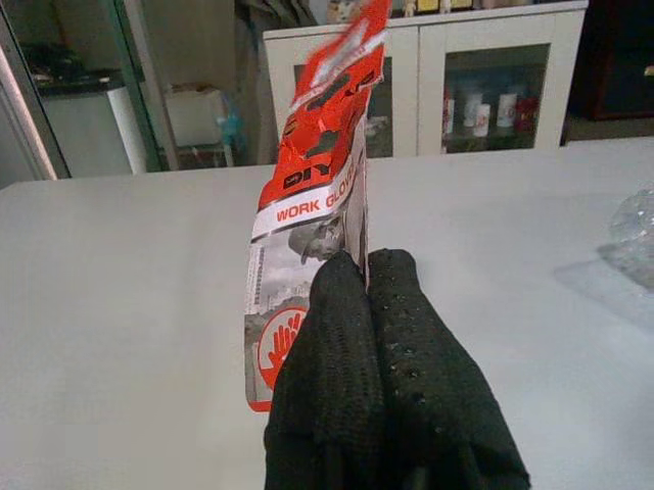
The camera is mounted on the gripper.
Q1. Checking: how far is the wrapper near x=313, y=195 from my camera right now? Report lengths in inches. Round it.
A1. Roughly 5 inches from the viewpoint.

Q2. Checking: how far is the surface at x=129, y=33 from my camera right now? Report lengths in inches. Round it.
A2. Roughly 48 inches from the viewpoint.

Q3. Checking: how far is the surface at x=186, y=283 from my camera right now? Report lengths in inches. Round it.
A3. Roughly 14 inches from the viewpoint.

